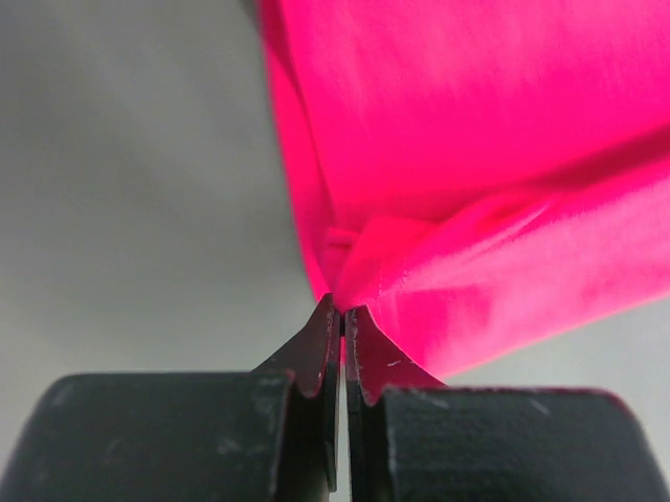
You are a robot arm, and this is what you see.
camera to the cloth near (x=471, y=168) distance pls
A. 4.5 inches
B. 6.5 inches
B
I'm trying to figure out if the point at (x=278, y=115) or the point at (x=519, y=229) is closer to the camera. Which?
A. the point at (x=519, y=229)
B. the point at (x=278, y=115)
B
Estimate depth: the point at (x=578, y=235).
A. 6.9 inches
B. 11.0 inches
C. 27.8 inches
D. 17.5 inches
A
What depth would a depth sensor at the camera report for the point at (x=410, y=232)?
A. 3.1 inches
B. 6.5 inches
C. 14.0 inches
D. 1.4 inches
B
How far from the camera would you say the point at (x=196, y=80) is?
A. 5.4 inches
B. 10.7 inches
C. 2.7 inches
A
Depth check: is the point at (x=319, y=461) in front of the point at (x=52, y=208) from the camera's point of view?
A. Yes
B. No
A
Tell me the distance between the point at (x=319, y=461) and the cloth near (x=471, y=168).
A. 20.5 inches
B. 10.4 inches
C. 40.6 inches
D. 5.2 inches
D
